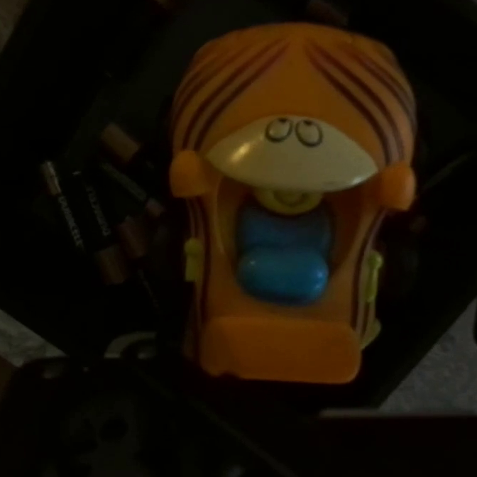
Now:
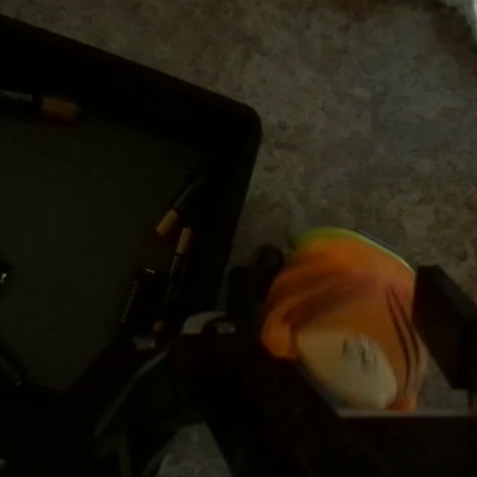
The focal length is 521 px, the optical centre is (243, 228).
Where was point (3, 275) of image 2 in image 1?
hidden
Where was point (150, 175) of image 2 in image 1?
[456, 110]
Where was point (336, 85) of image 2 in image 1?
out of view
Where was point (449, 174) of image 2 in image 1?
out of view
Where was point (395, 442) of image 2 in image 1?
on the gripper
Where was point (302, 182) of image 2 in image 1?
out of view
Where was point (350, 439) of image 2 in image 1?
on the gripper
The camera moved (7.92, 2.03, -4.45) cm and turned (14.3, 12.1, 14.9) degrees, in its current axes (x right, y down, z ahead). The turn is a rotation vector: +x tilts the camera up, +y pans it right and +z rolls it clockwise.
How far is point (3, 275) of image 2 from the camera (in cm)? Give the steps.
In image 1: hidden, so can't triangulate
Depth ≈ 24.5 cm
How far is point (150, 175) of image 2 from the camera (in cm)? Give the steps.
In image 1: (456, 110)
Lens distortion: small
Corrected for the turn = (456, 110) rotated by (-14.3, -12.1, -14.9) degrees = (315, 211)
Shift in x = 315 − 150 = 165 px
Pixels from centre = 315 − 243 = 72 px
Depth = (focal length × move right − pixels from centre × move ahead) ÷ shift = (521 × 7.92 − 72 × (-4.45)) ÷ 165 = (4126.32 − (-320.4)) ÷ 165 = 4446.72 ÷ 165 = 26.9 cm
